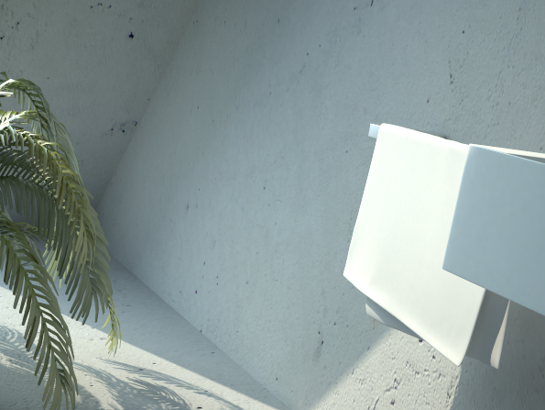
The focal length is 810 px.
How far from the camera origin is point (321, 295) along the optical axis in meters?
2.24

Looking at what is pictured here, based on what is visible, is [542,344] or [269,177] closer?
[542,344]

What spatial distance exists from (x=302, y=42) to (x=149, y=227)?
1.17 metres

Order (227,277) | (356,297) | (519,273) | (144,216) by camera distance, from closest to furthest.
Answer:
(519,273) → (356,297) → (227,277) → (144,216)

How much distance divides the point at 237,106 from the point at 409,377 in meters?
1.15

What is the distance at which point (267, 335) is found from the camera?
96.7 inches

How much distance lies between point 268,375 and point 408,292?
91 centimetres

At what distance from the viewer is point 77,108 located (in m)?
3.21

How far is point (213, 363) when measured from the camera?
2563 millimetres

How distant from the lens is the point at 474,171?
1.24 m

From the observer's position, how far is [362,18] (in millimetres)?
2147

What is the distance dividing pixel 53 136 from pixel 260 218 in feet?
2.18

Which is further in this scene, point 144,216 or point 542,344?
point 144,216

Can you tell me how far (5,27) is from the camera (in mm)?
2805

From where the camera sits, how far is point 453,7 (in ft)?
6.09

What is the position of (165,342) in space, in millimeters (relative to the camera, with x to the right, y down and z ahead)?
(-347, 445, 2666)

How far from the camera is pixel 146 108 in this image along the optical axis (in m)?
3.33

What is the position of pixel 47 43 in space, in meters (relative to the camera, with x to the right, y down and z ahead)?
(-0.80, -0.58, 2.91)

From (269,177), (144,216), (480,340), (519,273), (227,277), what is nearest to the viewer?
(519,273)

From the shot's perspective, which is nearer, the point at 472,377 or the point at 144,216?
the point at 472,377

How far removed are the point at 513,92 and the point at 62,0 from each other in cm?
171

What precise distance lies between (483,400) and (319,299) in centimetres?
63

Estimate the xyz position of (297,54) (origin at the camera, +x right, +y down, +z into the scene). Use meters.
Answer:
(0.07, -0.45, 2.40)
